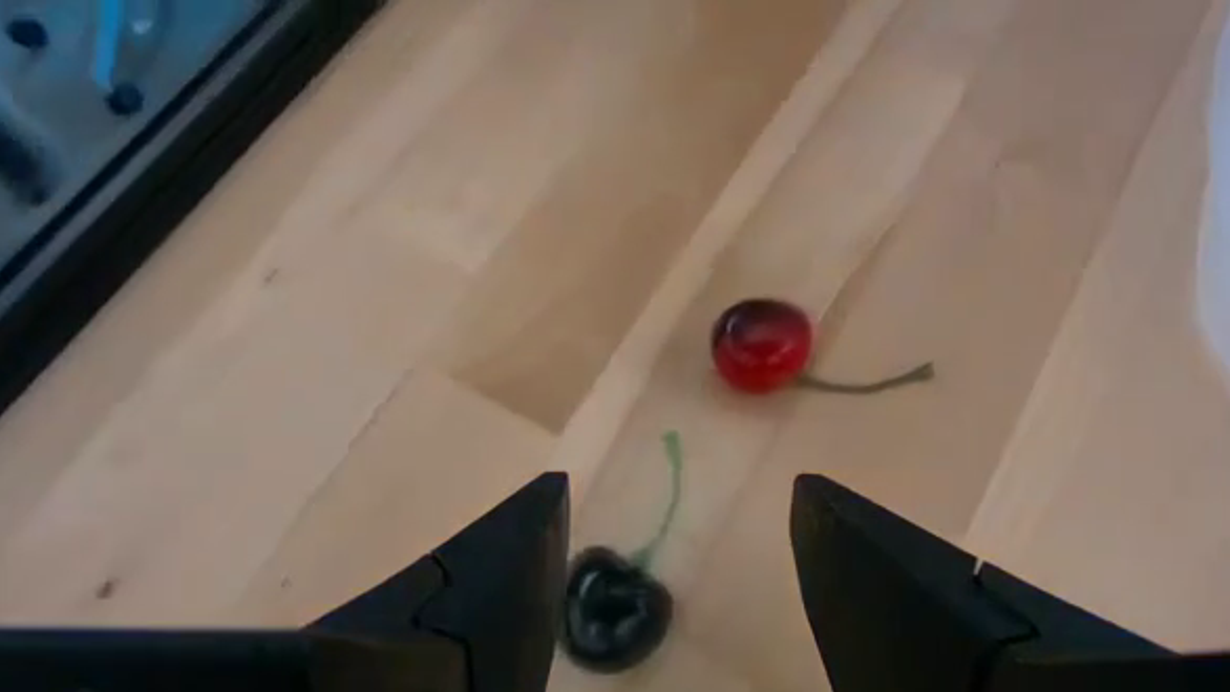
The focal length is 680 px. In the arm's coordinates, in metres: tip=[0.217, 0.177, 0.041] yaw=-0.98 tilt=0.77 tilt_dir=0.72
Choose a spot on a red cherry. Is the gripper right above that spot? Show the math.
Red cherry: at (762, 340)
Spot straight below the gripper: (693, 543)
Gap right in the picture ≈ 0.018 m
Gap up in the picture ≈ 0.045 m
Picture right, in the arm's axes = (cos(yaw), sin(yaw)) = (cos(-0.98), sin(-0.98)) = (0.557, -0.830)
Picture up, in the arm's axes = (-sin(yaw), cos(yaw)) = (0.830, 0.557)
Move = gap right × picture right + gap up × picture up = 0.018 × (0.557, -0.830) + 0.045 × (0.830, 0.557) = (0.047, 0.010) m
Goal = tip + move = (0.217, 0.177) + (0.047, 0.010) = (0.264, 0.187) m
Length of the move = √(0.047² + 0.010²) = 0.048 m
Lined up (within 0.02 m)? 0.048 ≥ 0.02, so no
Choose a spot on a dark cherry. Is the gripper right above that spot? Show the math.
Dark cherry: at (618, 611)
Spot straight below the gripper: (693, 543)
Gap right in the picture ≈ -0.015 m
Gap up in the picture ≈ -0.014 m
Picture right, in the arm's axes = (cos(yaw), sin(yaw)) = (cos(-0.98), sin(-0.98)) = (0.557, -0.830)
Picture up, in the arm's axes = (-sin(yaw), cos(yaw)) = (0.830, 0.557)
Move = gap right × picture right + gap up × picture up = -0.015 × (0.557, -0.830) + (-0.014) × (0.830, 0.557) = (-0.020, 0.005) m
Goal = tip + move = (0.217, 0.177) + (-0.020, 0.005) = (0.197, 0.182) m
Length of the move = √((-0.020)² + 0.005²) = 0.021 m
Lined up (within 0.02 m)? 0.021 ≥ 0.02, so no
